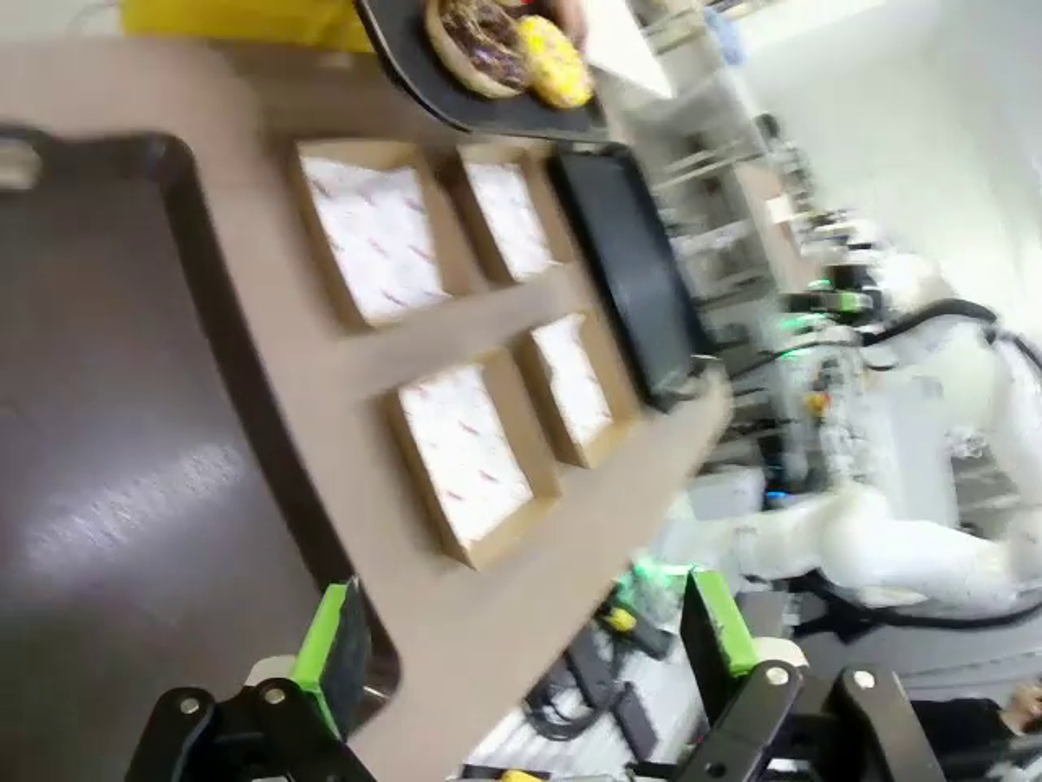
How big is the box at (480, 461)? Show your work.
Real span ≈ 15.5 cm
Edges: (443, 370), (515, 545)
Apparent span = √((515 − 443)² + (545 − 370)²) = 189 px
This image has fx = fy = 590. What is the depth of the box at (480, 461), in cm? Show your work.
Depth = focal length × real span / apparent span = 590 × 15.5 / 189 = 48.4 cm
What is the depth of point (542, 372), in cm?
55.3
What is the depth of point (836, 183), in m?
3.595
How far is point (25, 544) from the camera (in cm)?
21.6
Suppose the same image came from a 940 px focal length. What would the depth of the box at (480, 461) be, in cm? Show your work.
Depth = focal length × real span / apparent span = 940 × 15.5 / 189 = 77.1 cm
